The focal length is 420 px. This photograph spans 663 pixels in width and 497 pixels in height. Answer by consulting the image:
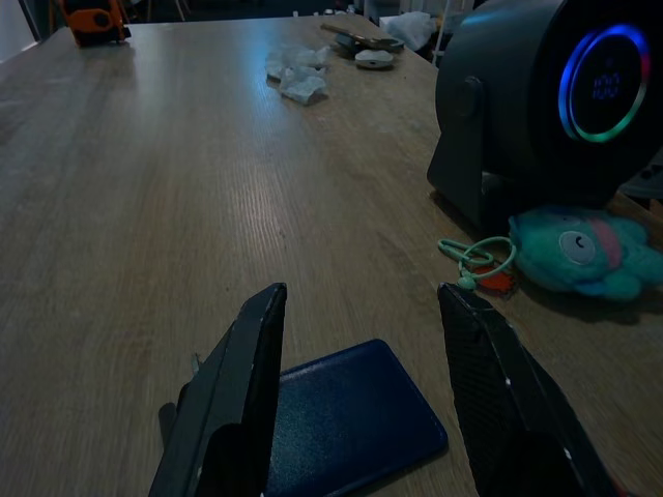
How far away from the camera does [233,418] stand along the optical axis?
6.7 centimetres

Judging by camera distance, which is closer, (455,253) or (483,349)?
(483,349)

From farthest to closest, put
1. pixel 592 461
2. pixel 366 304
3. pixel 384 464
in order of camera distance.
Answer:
1. pixel 366 304
2. pixel 384 464
3. pixel 592 461

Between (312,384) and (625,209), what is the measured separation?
30.8 centimetres

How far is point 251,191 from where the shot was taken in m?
0.360

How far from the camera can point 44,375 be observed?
216 mm

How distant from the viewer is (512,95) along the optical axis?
25.1cm

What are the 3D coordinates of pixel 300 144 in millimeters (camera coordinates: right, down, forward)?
(-34, -108, 430)

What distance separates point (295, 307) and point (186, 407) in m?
0.189

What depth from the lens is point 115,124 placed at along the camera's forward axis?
1.511ft

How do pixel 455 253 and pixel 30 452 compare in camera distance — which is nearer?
pixel 30 452

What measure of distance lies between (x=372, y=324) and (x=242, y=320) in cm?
17.1

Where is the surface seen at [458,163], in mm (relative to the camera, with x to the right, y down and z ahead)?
(93, -64, 310)

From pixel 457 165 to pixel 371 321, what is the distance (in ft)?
0.464

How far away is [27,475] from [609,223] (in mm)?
346

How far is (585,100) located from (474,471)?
251mm

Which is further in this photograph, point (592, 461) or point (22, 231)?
point (22, 231)

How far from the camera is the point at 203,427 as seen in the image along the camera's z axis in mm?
67

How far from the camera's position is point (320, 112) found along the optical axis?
1.622 ft

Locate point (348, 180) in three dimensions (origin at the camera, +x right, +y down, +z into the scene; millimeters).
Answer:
(13, -62, 377)

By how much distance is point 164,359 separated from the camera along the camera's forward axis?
8.90 inches

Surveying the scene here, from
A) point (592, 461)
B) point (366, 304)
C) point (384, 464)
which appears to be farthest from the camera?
point (366, 304)

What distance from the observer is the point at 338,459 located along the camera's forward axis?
0.599 feet
